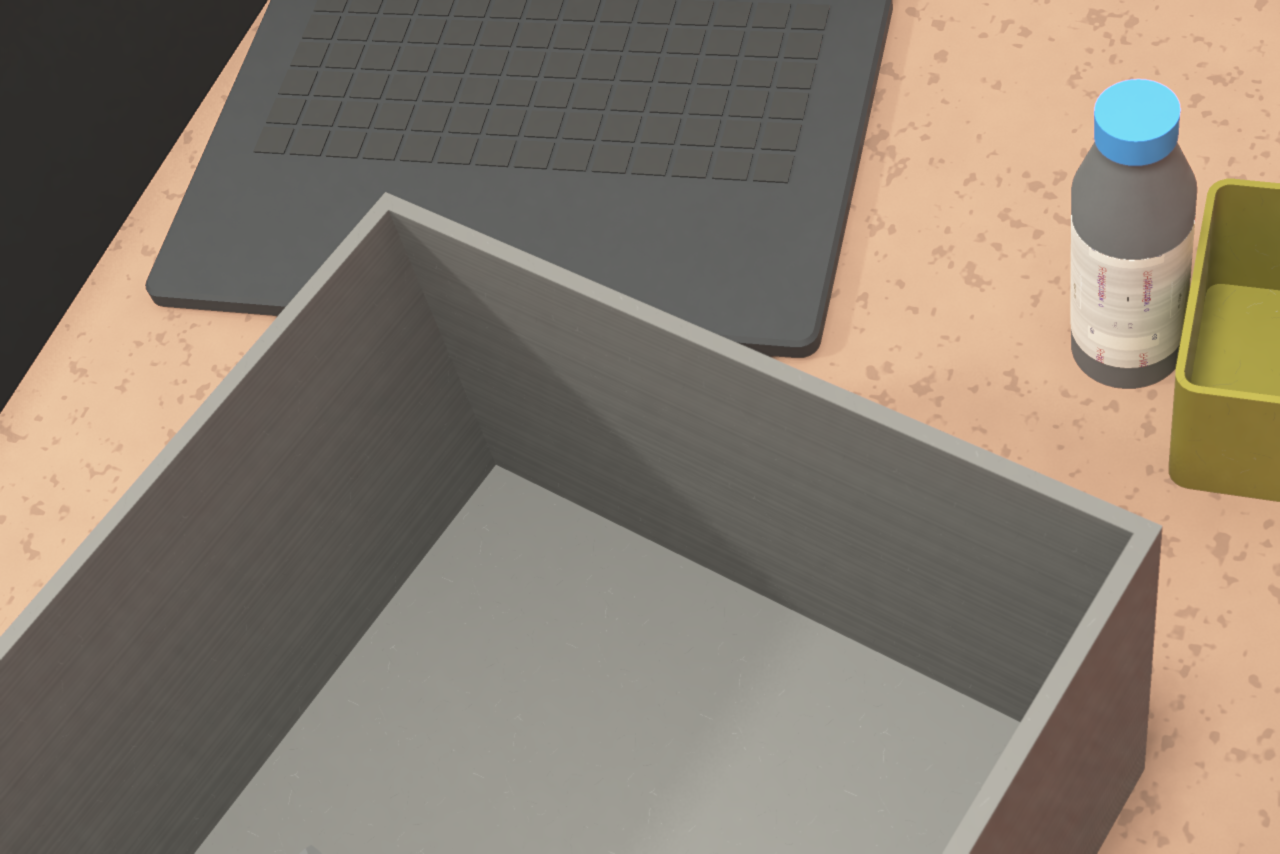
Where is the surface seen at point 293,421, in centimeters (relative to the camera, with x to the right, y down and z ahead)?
(-12.4, -0.2, 71.9)

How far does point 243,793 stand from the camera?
78.5 centimetres

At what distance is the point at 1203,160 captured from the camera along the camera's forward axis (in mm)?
883

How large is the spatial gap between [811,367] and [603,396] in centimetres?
15.0

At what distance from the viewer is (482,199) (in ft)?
3.04

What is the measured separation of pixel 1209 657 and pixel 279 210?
468mm

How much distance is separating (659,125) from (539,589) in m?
0.24

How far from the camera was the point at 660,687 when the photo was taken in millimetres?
779

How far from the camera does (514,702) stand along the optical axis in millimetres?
787

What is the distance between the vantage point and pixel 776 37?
952 mm

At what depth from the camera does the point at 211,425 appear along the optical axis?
0.68 m

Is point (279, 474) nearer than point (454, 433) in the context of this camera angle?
Yes

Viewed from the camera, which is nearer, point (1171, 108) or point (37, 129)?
point (1171, 108)

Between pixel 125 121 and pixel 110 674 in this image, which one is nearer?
pixel 110 674

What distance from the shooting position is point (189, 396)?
0.91 meters

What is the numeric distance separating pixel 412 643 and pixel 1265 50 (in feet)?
1.53

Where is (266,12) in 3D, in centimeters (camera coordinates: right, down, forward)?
(-19.1, -21.1, 102.6)
